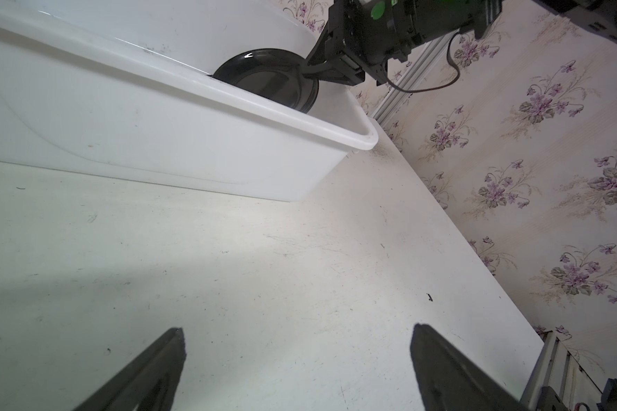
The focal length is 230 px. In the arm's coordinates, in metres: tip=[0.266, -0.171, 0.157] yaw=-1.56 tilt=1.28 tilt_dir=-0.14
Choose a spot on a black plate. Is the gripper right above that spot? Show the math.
Black plate: at (264, 71)
Where the gripper would land: (216, 393)
Gap right in the image ~ -0.043 m (measured parallel to the ground, though from here the point appears right of the landing spot)
Gap up in the image ~ 0.342 m
Image right, in the arm's axes = (cos(yaw), sin(yaw)) = (cos(-1.56), sin(-1.56)) = (0.011, -1.000)
Image up, in the arm's axes = (-sin(yaw), cos(yaw)) = (1.000, 0.011)
Move = gap right * image right + gap up * image up = -0.043 * (0.011, -1.000) + 0.342 * (1.000, 0.011) = (0.342, 0.047) m
Target = tip + move = (0.266, -0.171) + (0.342, 0.047) = (0.608, -0.124) m
Length of the move = sqrt(0.342**2 + 0.047**2) = 0.345 m
Lined up (within 0.02 m)? 0.345 >= 0.02, so no
